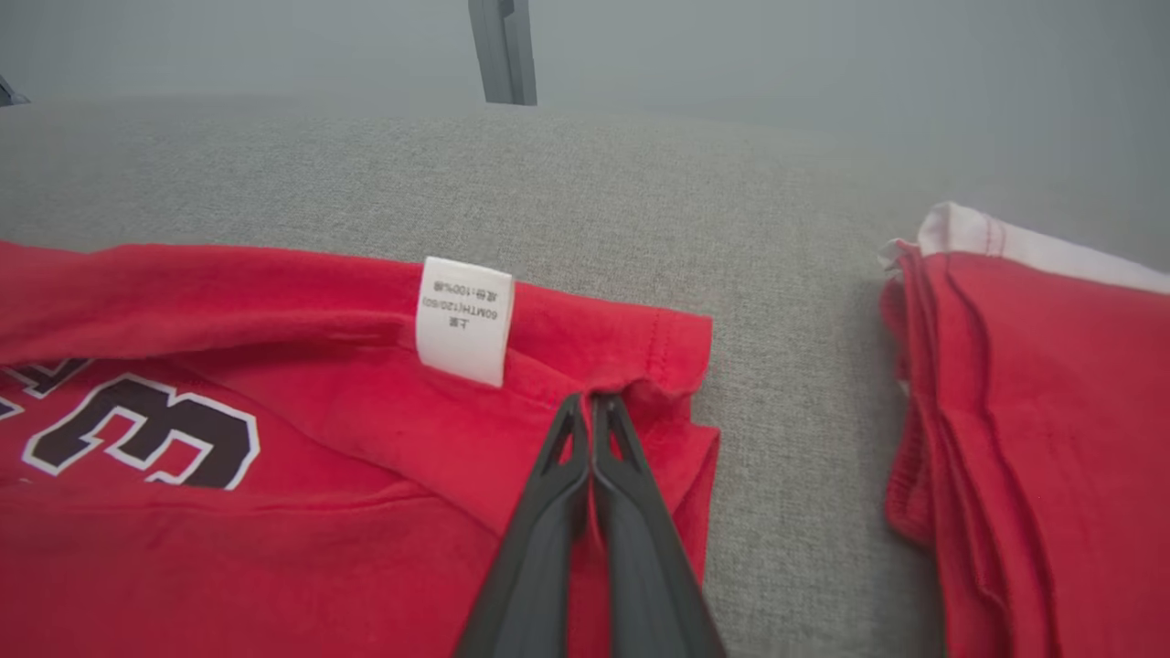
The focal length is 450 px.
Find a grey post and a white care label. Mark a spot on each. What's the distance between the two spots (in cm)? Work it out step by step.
Grey post: at (501, 51), depth ≈ 57.3 cm
White care label: at (463, 321), depth ≈ 11.7 cm
Gap across the image ≈ 39.6 cm
Depth gap = 57.3 − 11.7 = 45.6 cm
Straight-line distance = √(gap across the image² + depth gap²) = √(39.6² + 45.6²) = 60.4 cm
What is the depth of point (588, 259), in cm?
19.7
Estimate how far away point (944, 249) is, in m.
0.14
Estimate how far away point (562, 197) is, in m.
0.23
